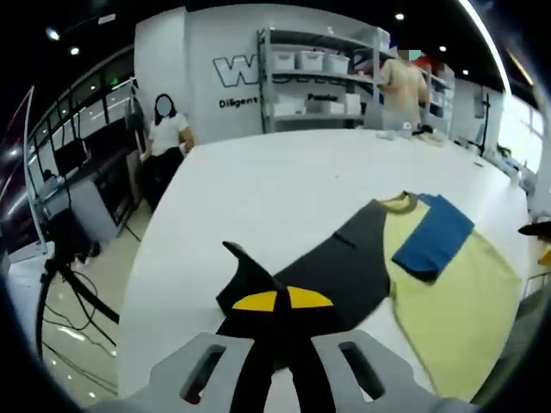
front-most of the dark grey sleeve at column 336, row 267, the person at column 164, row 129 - The dark grey sleeve.
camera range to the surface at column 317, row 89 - 2.32 m.
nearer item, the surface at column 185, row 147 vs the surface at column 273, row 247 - The surface at column 273, row 247.
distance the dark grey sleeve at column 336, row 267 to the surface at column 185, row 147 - 1.76 m.
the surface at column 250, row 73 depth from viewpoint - 1.98 m.
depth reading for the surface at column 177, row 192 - 0.46 m.
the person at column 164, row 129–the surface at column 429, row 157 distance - 2.22 m.
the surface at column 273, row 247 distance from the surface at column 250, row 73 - 2.55 m.
